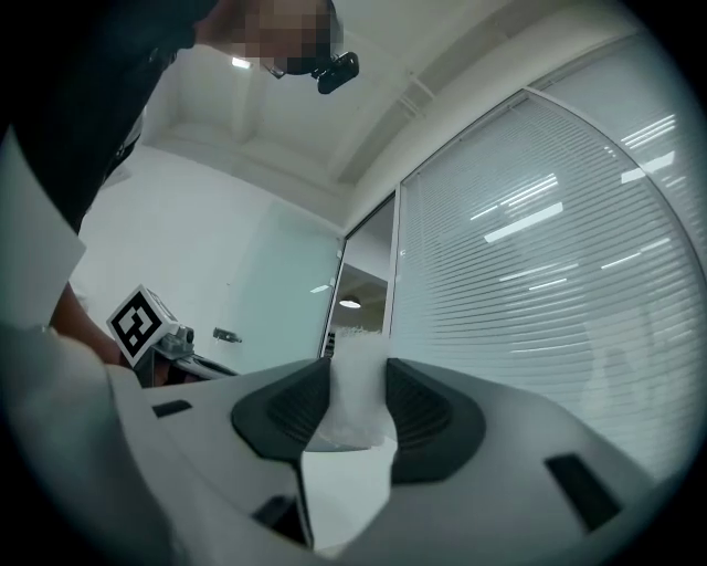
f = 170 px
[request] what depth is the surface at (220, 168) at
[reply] Somewhere near 1.35m.
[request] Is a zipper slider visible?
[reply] no
